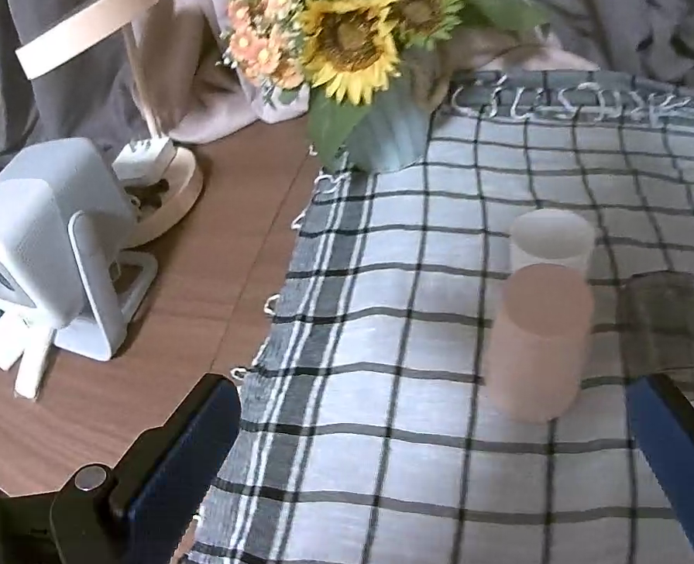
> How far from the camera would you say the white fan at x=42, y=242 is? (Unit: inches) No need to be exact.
Around 14 inches.
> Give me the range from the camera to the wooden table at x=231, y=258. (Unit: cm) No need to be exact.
Around 51 centimetres.
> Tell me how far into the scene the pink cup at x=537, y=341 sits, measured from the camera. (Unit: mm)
Around 251 millimetres.
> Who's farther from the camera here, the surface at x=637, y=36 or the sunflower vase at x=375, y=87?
The surface at x=637, y=36.
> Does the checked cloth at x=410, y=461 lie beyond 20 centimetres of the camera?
Yep.
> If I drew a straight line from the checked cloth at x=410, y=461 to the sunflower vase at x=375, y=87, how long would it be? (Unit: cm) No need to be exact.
Around 29 centimetres.
